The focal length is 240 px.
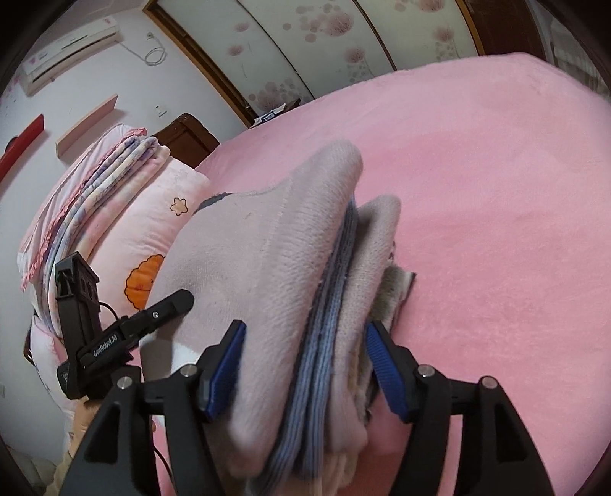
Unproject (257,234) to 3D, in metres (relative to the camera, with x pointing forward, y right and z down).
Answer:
(0.173, -0.037, -0.022)

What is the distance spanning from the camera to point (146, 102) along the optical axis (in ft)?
3.45

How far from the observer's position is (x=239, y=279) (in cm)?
15.6

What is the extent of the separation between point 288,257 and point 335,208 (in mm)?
34

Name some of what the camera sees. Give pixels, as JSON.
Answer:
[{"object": "air conditioner", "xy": [73, 50]}]

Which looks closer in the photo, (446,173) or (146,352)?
(146,352)

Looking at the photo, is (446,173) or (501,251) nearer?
(501,251)

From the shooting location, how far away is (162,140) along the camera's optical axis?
1.13 m

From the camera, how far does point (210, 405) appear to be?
0.06 m

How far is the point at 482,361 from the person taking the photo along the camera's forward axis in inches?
5.84

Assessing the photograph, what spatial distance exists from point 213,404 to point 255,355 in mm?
30

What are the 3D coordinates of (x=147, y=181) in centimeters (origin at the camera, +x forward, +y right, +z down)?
(57.8, -49.8, -25.8)

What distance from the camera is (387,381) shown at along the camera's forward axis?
8.3 centimetres

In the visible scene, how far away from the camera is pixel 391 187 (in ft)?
1.11

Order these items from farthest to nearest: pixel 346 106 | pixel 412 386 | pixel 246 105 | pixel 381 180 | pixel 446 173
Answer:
pixel 246 105 → pixel 346 106 → pixel 381 180 → pixel 446 173 → pixel 412 386

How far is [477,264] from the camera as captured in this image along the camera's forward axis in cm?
19.8

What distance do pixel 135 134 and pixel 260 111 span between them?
5.364ft

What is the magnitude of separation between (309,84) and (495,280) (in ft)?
6.40
